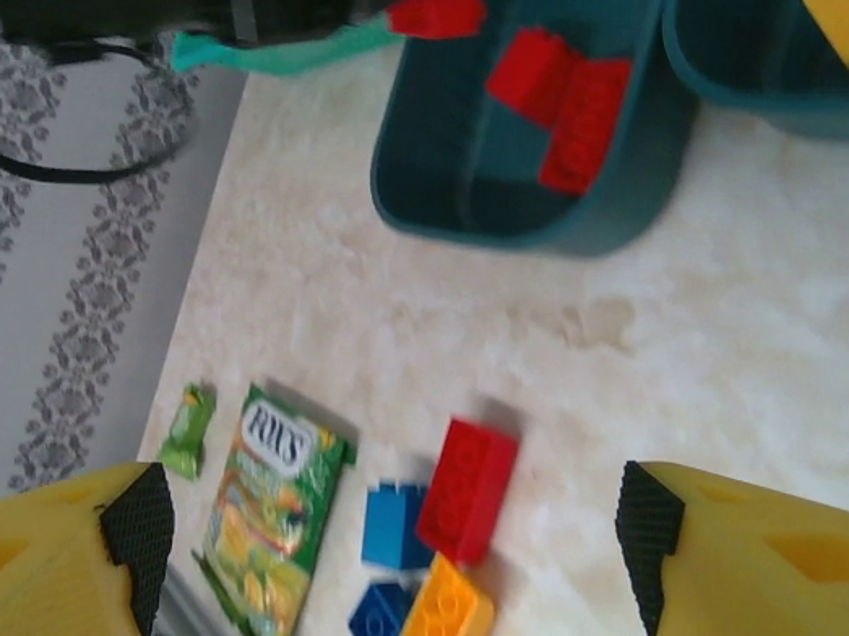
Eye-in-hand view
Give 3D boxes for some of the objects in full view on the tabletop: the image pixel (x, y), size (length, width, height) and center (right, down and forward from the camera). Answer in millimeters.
blue toy block: [390, 541], [41, 32, 32], [-9, 110, 356] mm

